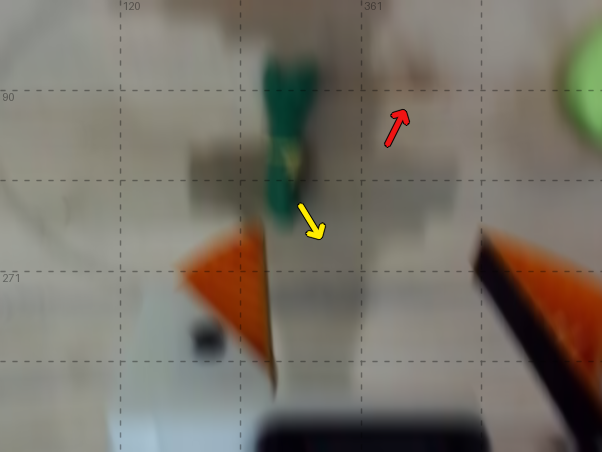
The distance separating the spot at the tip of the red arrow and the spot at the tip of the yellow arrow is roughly 10.2cm.
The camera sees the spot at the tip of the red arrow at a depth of 31.1cm.
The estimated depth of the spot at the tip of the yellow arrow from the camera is 33.4cm.
